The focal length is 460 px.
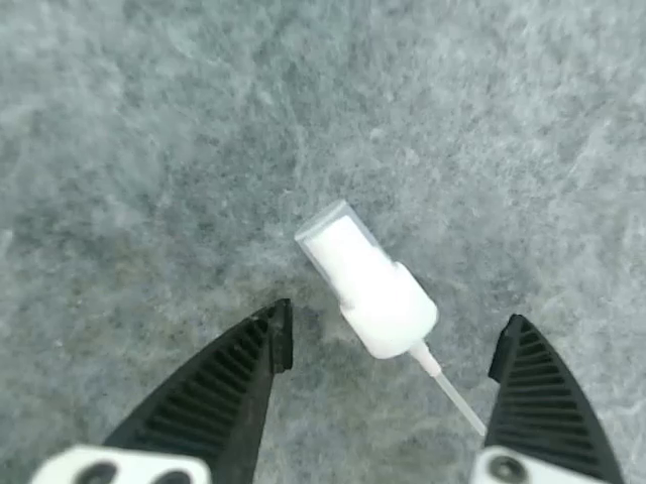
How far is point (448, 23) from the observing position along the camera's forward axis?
13.6 centimetres

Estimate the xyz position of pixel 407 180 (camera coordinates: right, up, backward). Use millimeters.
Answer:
(27, 18, -140)

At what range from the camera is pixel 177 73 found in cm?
12.5

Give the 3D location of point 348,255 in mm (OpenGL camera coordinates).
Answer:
(8, -4, -125)

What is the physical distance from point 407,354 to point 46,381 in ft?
0.35

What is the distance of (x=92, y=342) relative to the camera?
5.16 inches

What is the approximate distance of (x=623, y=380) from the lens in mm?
165

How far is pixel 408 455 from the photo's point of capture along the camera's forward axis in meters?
0.15

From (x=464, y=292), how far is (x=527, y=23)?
0.09 meters

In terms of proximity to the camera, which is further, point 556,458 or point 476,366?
point 476,366

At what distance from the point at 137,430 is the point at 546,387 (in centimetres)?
8.1

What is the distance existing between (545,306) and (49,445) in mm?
161

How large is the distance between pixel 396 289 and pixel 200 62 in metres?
0.08

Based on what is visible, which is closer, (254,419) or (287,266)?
(254,419)

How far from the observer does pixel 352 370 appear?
14.6 centimetres

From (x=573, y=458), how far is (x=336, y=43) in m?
0.11

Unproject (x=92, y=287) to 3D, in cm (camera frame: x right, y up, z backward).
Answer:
(-6.4, -1.4, -12.9)

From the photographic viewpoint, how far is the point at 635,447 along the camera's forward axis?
0.562 feet

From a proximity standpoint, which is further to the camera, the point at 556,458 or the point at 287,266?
the point at 287,266

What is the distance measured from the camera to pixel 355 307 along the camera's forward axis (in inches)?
5.00

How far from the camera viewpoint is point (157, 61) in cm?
12.4
